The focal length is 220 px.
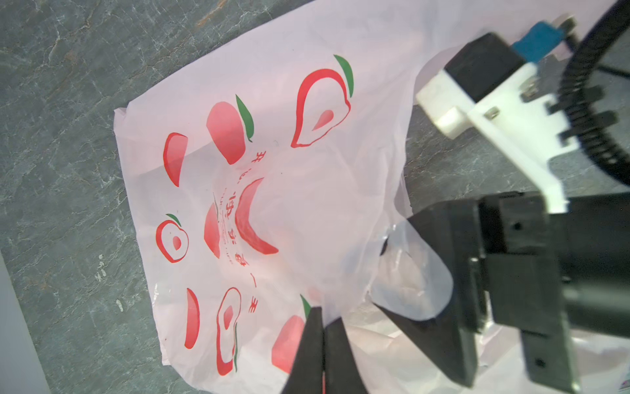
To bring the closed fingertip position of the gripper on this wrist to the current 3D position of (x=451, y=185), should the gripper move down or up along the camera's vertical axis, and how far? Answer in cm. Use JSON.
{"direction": "up", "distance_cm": 6.1}

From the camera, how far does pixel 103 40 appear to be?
0.946ft

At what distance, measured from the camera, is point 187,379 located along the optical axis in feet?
0.909

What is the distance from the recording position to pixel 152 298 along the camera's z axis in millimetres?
295

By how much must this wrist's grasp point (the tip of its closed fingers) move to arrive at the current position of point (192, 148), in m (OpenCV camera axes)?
(-0.153, -0.104, 0.177)

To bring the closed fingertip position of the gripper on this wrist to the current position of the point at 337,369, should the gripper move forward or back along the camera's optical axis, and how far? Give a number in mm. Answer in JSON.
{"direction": "back", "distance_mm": 30}

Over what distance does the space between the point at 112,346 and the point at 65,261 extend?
131 mm

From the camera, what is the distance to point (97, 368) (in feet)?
1.030

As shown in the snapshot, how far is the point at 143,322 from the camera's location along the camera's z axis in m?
0.301

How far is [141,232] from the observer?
0.958 feet

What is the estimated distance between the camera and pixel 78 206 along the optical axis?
30.4cm

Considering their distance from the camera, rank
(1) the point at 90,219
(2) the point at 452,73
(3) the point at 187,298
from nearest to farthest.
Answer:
(2) the point at 452,73
(3) the point at 187,298
(1) the point at 90,219

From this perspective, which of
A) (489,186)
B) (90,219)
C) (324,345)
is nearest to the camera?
(324,345)

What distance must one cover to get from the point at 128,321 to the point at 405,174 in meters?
0.408

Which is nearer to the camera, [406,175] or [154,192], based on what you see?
[406,175]

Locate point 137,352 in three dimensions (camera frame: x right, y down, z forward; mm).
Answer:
(-249, 203, 305)

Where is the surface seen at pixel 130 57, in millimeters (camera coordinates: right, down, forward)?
(-241, -165, 284)

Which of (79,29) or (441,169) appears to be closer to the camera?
(441,169)

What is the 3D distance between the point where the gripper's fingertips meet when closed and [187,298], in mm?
259

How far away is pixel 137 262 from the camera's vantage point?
29.6 cm

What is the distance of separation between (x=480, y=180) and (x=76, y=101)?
0.516 metres

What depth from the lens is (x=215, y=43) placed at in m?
0.270

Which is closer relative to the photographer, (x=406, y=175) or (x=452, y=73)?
(x=452, y=73)

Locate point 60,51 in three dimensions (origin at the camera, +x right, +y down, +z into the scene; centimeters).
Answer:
(-34.8, -18.1, 29.8)

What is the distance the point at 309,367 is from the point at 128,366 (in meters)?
0.399

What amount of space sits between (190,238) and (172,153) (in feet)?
0.336

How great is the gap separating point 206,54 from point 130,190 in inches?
7.55
